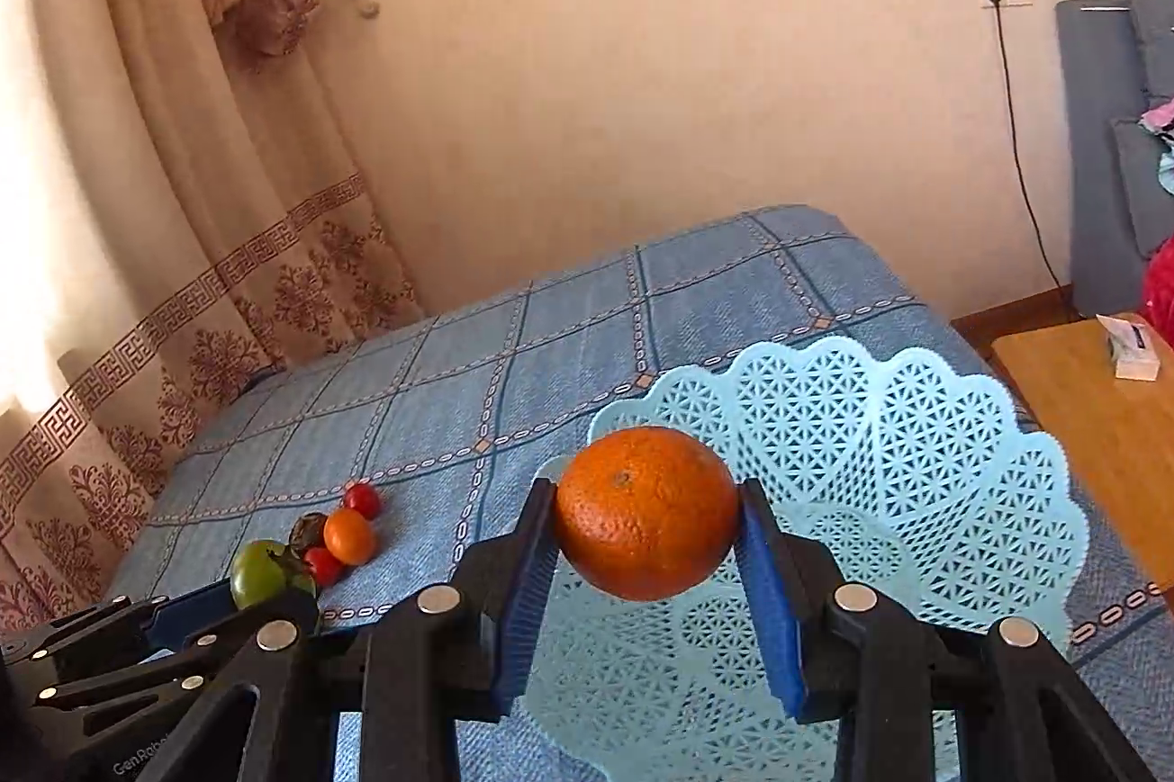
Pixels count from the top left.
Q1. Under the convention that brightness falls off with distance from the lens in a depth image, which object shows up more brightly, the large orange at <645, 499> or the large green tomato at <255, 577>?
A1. the large orange

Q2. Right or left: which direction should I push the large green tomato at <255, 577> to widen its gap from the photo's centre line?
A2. left

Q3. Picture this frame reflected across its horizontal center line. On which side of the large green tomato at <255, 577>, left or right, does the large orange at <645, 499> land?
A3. right

